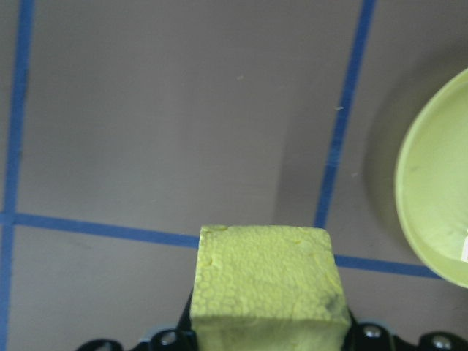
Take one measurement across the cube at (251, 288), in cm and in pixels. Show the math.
Actual size ≈ 5.4 cm
Opposite edges: (194, 288), (342, 288)
Apparent size = 342 - 194 = 148 px
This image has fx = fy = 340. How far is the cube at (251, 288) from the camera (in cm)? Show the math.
Depth = focal length * actual size / apparent size = 340 * 5.4 / 148 = 12.4 cm
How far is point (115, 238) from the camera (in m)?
0.271
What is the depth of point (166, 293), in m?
0.280
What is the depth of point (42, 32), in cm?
24.3
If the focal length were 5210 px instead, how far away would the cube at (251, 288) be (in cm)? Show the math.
Depth = focal length * actual size / apparent size = 5210 * 5.4 / 148 = 190.1 cm
